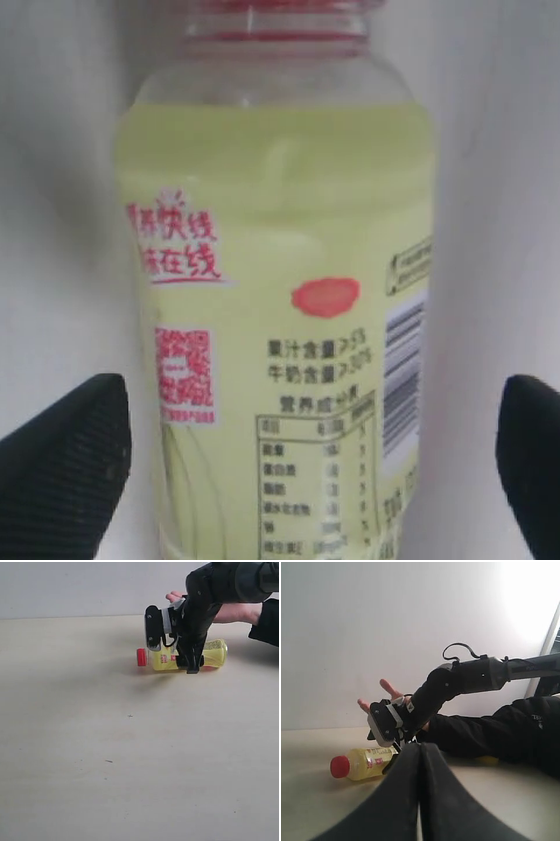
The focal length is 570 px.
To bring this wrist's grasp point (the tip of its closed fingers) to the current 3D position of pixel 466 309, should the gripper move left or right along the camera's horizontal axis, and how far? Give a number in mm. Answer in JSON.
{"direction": "right", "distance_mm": 58}

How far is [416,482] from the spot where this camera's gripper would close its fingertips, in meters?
0.11

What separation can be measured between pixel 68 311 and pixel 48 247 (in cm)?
1.6

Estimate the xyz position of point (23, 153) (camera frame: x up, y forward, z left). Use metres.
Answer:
(0.027, 0.127, 0.055)

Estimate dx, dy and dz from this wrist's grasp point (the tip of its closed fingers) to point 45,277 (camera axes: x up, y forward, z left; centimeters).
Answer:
(2.8, 1.5, 6.0)

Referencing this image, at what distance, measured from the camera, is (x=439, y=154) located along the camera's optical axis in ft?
0.57

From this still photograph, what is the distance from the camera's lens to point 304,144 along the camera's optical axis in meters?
0.09

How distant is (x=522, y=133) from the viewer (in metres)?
0.18

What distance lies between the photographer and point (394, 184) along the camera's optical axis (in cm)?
9.6

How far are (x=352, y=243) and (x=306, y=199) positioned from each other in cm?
1.2

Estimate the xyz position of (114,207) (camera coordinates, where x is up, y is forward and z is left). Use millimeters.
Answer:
(17, 138, 39)

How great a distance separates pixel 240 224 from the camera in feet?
0.30

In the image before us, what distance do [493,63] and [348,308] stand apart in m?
0.12

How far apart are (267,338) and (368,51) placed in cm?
9.2

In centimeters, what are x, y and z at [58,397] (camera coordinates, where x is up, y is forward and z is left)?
(-2.8, 14.6, 5.4)

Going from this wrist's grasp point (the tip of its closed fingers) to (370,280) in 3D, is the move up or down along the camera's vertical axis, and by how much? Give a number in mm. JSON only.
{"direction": "up", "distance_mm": 27}

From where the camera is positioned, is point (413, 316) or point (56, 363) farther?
point (56, 363)

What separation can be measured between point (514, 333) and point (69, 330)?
0.15 metres

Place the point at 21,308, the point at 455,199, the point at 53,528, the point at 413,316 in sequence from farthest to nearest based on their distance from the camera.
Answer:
the point at 455,199 → the point at 21,308 → the point at 413,316 → the point at 53,528

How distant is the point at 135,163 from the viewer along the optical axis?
98 mm

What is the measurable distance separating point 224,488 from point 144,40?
9.6 cm

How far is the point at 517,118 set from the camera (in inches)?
7.15

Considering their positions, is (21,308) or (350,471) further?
(21,308)

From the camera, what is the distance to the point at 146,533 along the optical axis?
16.9cm

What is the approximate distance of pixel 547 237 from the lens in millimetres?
204

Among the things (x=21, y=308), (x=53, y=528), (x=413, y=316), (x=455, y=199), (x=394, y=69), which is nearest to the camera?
(x=53, y=528)
